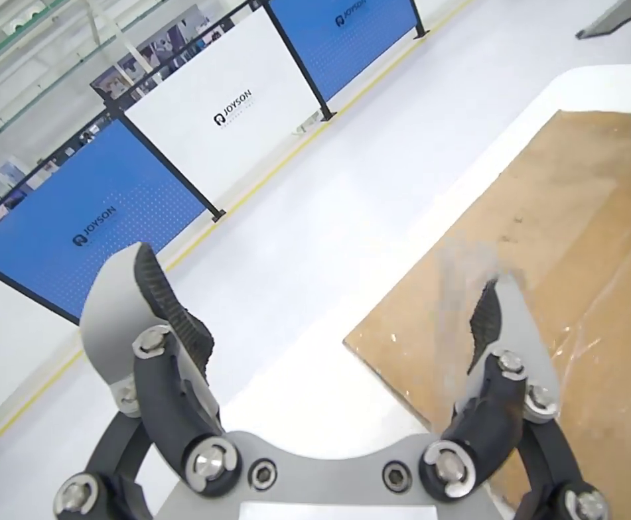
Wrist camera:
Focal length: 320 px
The camera is separated from the spot at 255,89 by 8.7ft.
A string stretched from the spot at 255,89 to the spot at 251,50 would measure 0.9ft.
Given the spot at 251,50 and the spot at 392,65, the farther one from the lens is the spot at 392,65.
Of the spot at 365,227 and the spot at 582,206, the one with the larger depth is the spot at 365,227.
For the spot at 62,432 versus the spot at 344,1, closer to the camera is the spot at 62,432.
